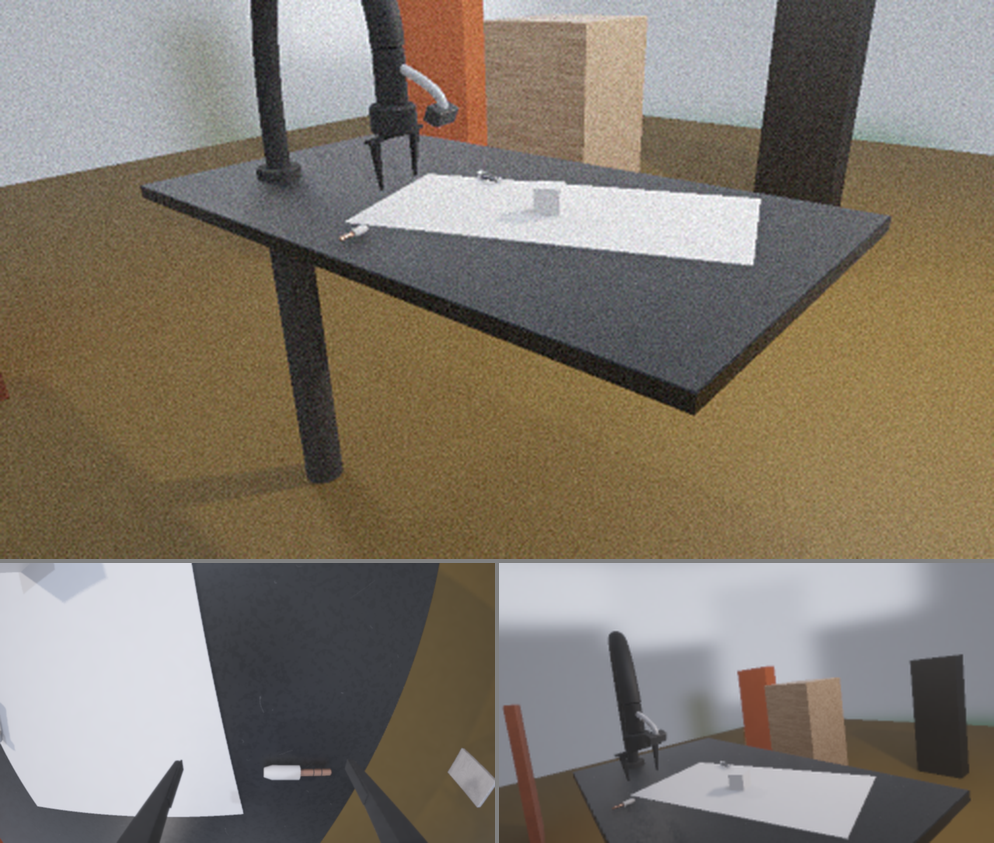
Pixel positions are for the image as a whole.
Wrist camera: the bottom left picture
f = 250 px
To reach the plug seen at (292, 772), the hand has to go right.
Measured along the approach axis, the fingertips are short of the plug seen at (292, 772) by 7.6 cm.
